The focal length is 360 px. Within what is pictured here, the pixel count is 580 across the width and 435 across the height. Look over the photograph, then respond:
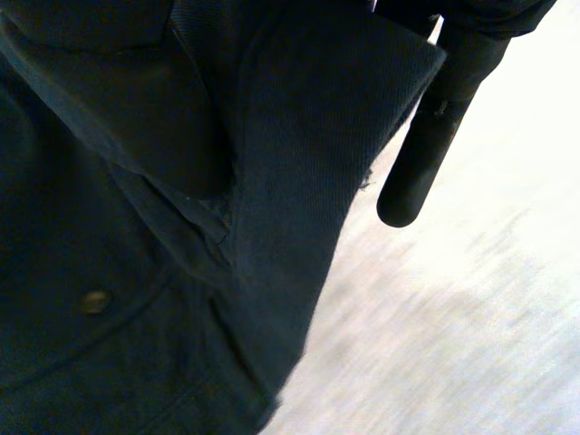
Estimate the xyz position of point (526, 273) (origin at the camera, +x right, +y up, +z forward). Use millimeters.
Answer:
(352, -86, 520)

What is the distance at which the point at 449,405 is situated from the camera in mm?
481

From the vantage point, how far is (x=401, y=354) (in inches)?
19.94

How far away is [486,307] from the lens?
51.4 cm

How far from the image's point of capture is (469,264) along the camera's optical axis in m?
0.537

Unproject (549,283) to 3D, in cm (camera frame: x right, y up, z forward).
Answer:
(38.0, -9.9, 51.0)

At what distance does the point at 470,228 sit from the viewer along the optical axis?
0.552m

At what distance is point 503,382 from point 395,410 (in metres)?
0.153

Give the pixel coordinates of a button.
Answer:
[95,301]

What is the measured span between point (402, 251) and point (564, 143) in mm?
329

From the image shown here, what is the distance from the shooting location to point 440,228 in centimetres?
55.9

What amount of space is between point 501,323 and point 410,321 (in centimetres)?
12.6

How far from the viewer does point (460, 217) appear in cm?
55.7

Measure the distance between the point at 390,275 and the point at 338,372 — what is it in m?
0.162

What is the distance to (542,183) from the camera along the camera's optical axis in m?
0.566
